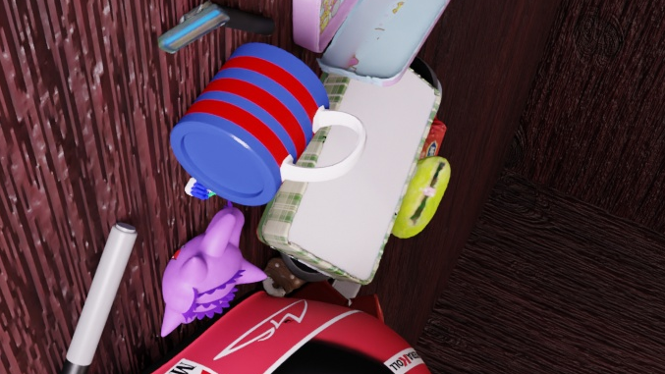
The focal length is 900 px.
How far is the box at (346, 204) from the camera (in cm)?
81.1
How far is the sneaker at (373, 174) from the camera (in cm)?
94.4
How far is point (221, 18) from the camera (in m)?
0.55
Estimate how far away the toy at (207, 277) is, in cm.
65.1
